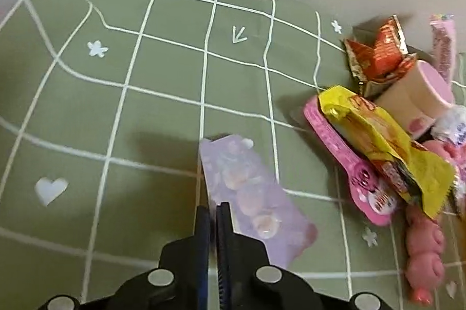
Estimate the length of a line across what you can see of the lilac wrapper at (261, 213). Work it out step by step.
Physical size ≈ 7.9 cm
Edge pixels: (203, 138), (295, 257)
Size in pixels = √((295 - 203)² + (257 - 138)²) = 150 px
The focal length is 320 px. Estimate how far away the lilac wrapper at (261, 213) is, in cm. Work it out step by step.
Distance from the camera = focal length · physical size / size in pixels = 320 · 7.9 / 150 = 16.9 cm
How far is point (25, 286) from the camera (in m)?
0.106
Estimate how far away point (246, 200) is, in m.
0.154
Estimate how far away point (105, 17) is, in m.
0.184
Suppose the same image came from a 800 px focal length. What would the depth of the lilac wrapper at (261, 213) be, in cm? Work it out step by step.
Distance from the camera = focal length · physical size / size in pixels = 800 · 7.9 / 150 = 42.1 cm
